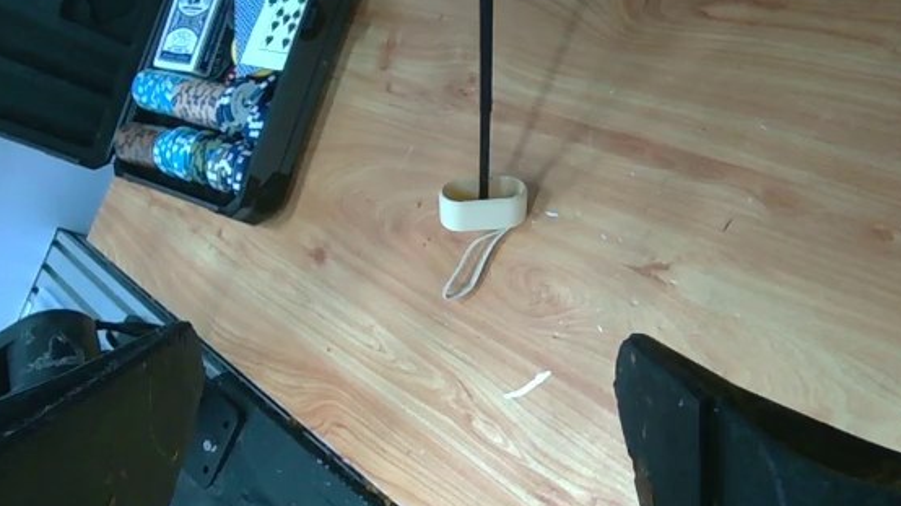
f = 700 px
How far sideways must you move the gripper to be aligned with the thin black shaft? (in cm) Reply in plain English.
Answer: About 3.9 cm to the right.
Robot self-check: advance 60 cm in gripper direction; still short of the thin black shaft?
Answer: No.
